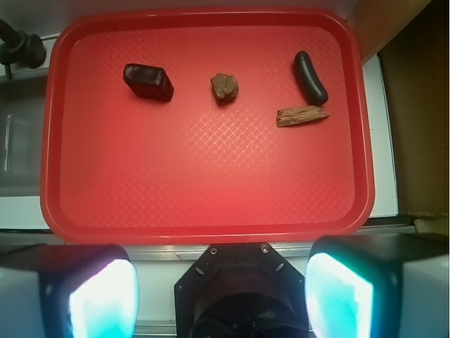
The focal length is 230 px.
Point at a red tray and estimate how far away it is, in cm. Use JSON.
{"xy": [56, 141], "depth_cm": 28.9}
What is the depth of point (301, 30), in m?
0.313
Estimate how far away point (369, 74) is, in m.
0.312
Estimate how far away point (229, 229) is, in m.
0.278
